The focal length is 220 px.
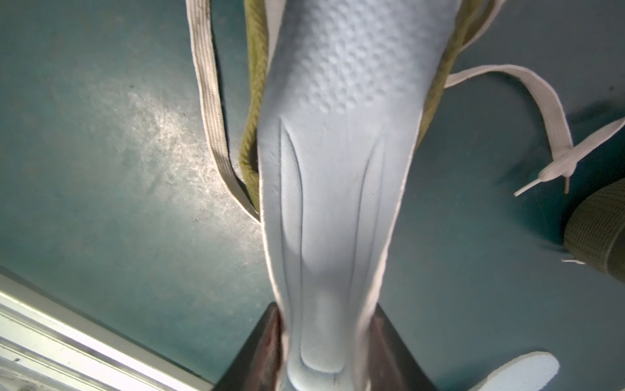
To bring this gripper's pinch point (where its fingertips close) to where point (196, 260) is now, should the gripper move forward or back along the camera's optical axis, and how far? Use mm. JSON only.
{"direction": "forward", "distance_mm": 77}

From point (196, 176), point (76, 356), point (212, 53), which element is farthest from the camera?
point (76, 356)

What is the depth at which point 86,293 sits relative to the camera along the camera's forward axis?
17.2 cm

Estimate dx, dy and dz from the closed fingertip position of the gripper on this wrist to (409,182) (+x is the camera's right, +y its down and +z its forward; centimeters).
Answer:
(7.3, -5.8, 7.5)

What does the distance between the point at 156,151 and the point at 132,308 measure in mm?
129

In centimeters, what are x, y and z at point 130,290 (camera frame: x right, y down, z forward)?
(-14.8, 7.3, 17.5)

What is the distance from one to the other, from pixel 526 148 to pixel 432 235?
9.5 centimetres

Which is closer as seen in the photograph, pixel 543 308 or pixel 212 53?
pixel 212 53

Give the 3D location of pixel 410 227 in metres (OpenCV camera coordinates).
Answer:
(0.080, 0.027, 0.183)

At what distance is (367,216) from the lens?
87 mm

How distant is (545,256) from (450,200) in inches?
5.00

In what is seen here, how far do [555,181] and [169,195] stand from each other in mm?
307

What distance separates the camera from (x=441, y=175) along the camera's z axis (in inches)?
6.74

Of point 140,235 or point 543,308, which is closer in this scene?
point 140,235

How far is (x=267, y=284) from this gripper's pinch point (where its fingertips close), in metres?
0.10

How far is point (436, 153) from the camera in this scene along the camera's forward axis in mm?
165

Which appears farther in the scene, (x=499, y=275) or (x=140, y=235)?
(x=499, y=275)

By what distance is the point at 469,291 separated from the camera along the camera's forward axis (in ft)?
0.70

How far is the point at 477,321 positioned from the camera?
228 mm

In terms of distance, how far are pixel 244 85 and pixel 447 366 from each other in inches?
12.98

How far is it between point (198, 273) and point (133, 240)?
51mm

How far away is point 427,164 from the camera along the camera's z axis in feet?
0.55

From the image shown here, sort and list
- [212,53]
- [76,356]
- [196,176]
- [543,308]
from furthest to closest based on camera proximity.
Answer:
[543,308] > [76,356] > [196,176] > [212,53]

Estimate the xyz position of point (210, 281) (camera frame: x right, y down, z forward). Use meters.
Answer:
(-0.086, 0.068, 0.180)

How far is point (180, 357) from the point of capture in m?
0.20

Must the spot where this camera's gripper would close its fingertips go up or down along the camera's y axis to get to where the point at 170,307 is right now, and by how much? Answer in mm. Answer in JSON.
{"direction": "down", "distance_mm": 39}

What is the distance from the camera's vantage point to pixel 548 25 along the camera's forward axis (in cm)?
14.6
